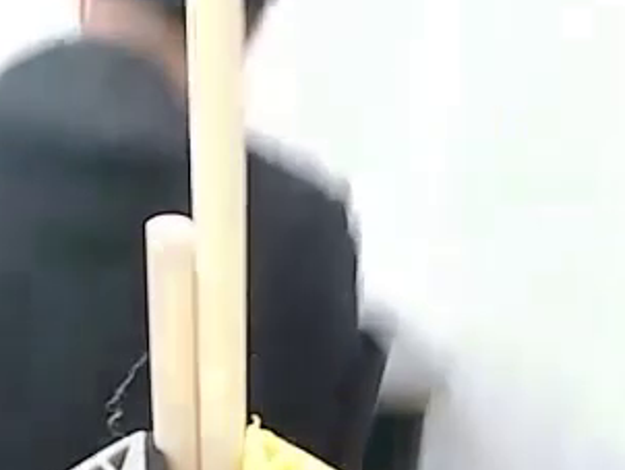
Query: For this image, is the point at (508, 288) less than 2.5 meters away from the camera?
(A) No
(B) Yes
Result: B
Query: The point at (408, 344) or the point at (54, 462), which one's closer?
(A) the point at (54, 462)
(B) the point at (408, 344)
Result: A
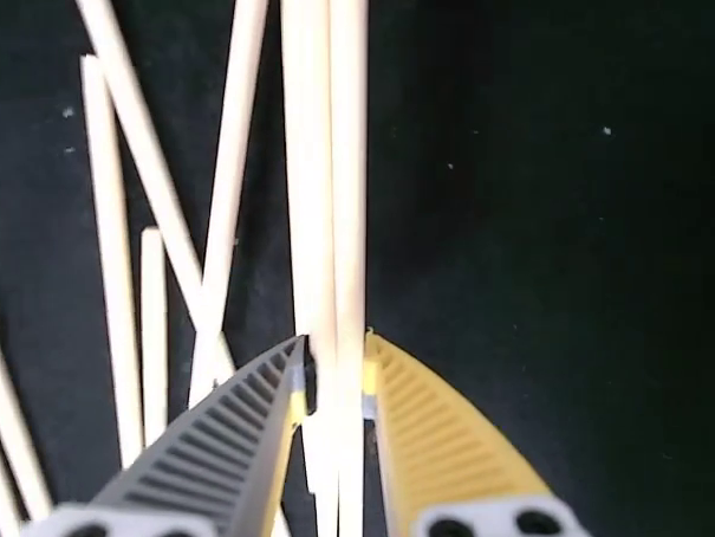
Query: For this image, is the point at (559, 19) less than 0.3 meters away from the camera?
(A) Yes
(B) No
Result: A
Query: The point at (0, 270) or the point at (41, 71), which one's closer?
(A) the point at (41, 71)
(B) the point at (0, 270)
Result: A
